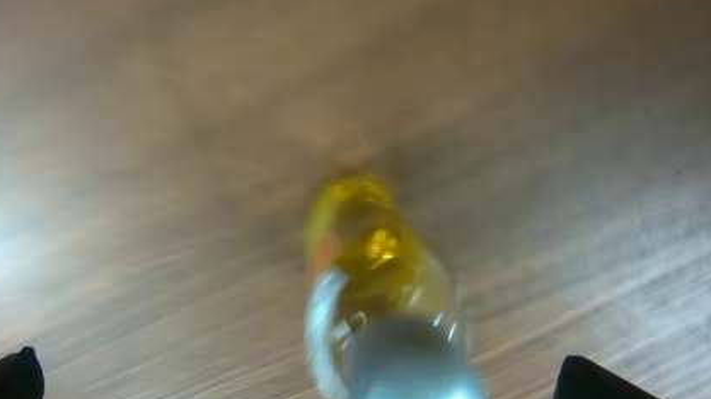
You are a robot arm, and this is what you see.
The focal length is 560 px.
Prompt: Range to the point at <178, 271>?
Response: 0.276 m

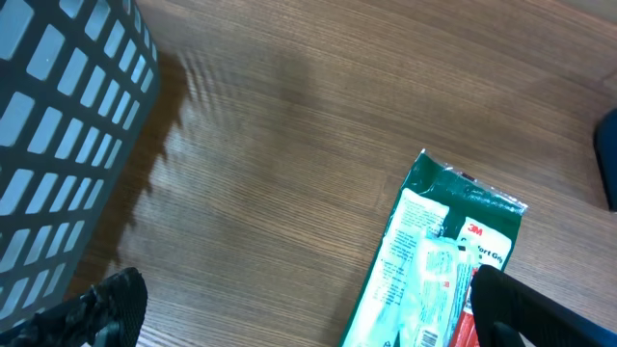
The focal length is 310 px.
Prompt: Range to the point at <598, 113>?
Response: 0.371 m

